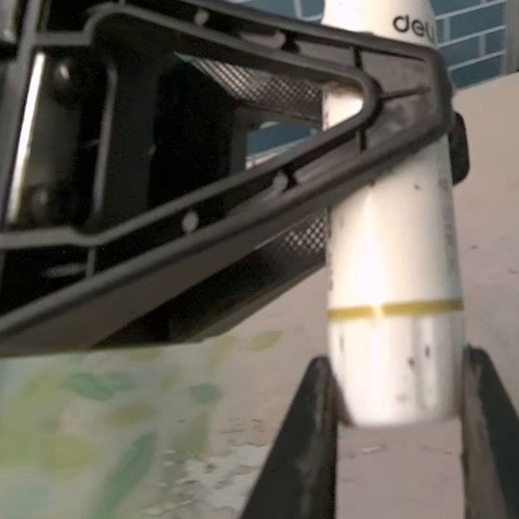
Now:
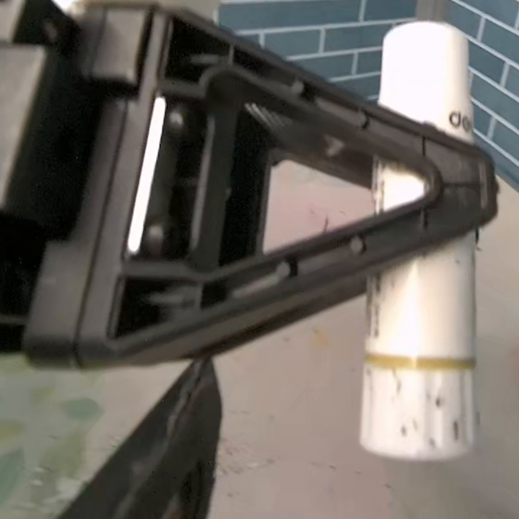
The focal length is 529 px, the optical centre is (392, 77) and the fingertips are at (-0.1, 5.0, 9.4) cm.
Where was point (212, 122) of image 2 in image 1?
[114, 74]
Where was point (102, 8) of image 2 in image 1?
out of view
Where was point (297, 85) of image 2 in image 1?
[201, 15]
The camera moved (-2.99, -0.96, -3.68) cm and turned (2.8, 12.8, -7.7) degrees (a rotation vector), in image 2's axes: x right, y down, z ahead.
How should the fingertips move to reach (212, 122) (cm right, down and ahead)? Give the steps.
Match in image 1: (114, 74)
Lens distortion: small
With the camera's turn undone = (114, 74) rotated by (-2.8, -12.8, 7.7) degrees = (-58, 49)
Shift in x = -58 - 212 = -270 px
Pixels from centre = -58 - 392 = -450 px
Depth = (focal length × move right - pixels from centre × move ahead) / shift = (529 × (-2.99) - (-450) × (-3.68)) / (-270) = (-1581.71 - 1656) / (-270) = -3237.71 / (-270) = 12.0 cm
Right of the camera = (x - centre x) × depth / focal length = (212 - 392) × 12.0 / 529 = -4.1 cm
Down from the camera = (y - centre y) × depth / focal length = (122 - 77) × 12.0 / 529 = 1.0 cm
Offset = (right, down, depth) - fingertips = (-4.1, 1.0, 12.0) - (-0.1, 5.0, 9.4) = (-4.0, -4.0, 2.6) cm
Between the fingers? no
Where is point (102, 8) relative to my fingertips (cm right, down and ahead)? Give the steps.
Match in image 1: out of view, so can't triangulate
Estimated depth ≈ 11.1 cm
Right of the camera = (x - centre x) × depth / focal length = (102 - 392) × 11.1 / 529 = -6.1 cm
Down from the camera = (y - centre y) × depth / focal length = (8 - 77) × 11.1 / 529 = -1.4 cm
Offset = (right, down, depth) - fingertips = (-6.1, -1.4, 11.1) - (-0.1, 5.0, 9.4) = (-6.0, -6.4, 1.7) cm
Between the fingers? no
